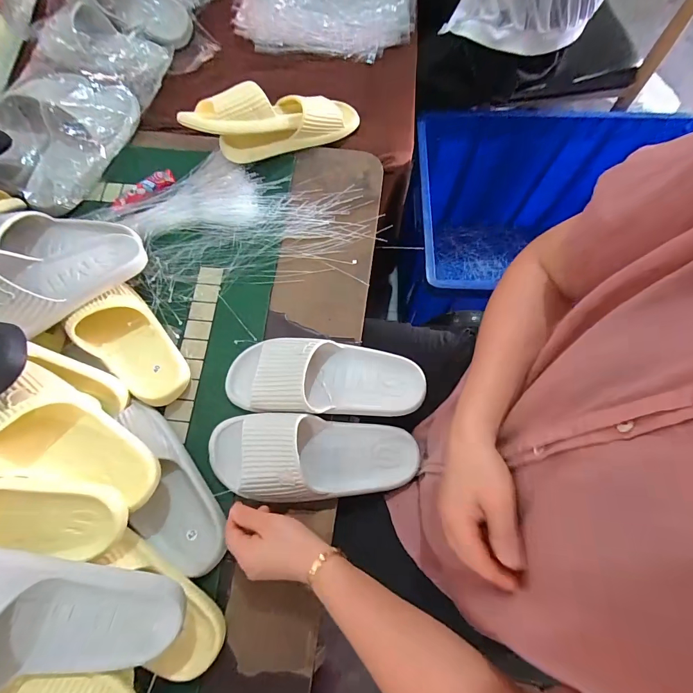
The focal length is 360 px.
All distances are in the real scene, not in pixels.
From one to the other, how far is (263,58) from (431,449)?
0.833 metres

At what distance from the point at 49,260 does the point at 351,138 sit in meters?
0.530

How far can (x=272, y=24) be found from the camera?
739mm

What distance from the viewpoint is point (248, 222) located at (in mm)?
596

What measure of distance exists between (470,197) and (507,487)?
0.994m

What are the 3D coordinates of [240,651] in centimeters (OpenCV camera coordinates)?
(-12.4, 35.7, 42.0)

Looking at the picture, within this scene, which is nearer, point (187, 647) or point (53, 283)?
point (187, 647)

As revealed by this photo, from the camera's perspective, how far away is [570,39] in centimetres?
79.3

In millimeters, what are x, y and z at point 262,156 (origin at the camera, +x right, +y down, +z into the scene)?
(-149, -336, 634)

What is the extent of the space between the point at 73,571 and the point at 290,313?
38.3cm

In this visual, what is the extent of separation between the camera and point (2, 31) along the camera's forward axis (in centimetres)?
73.1

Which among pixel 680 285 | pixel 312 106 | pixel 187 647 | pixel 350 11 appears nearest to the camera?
pixel 680 285

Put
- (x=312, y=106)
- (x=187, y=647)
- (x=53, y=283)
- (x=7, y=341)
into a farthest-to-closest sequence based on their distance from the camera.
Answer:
(x=312, y=106) → (x=53, y=283) → (x=187, y=647) → (x=7, y=341)

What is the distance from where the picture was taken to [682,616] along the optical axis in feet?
0.590

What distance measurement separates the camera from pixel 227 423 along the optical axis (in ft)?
1.612

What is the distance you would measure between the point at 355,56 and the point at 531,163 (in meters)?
0.572

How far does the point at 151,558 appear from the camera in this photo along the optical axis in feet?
1.344

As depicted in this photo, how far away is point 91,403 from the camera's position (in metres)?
0.409

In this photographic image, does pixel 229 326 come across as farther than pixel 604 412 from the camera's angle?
Yes

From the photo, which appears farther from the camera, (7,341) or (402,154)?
(402,154)

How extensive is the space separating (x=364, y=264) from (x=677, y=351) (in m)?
0.426

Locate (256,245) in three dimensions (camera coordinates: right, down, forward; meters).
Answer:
(-0.147, -0.166, 0.589)

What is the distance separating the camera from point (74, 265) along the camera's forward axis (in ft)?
1.682
